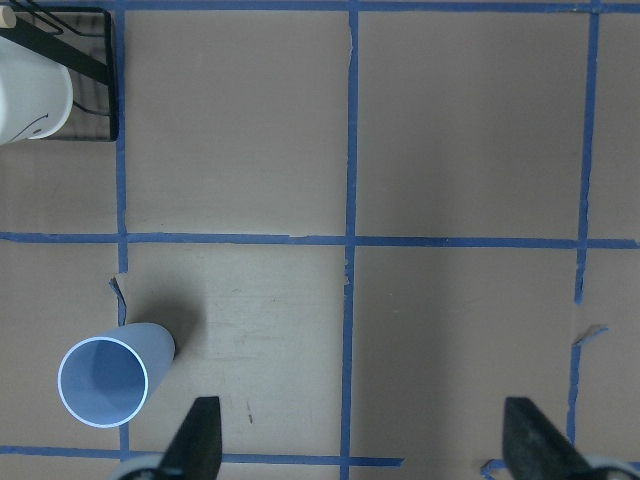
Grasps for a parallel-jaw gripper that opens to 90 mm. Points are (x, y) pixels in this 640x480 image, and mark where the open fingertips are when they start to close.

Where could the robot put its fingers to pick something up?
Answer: [[88, 331], [149, 409]]

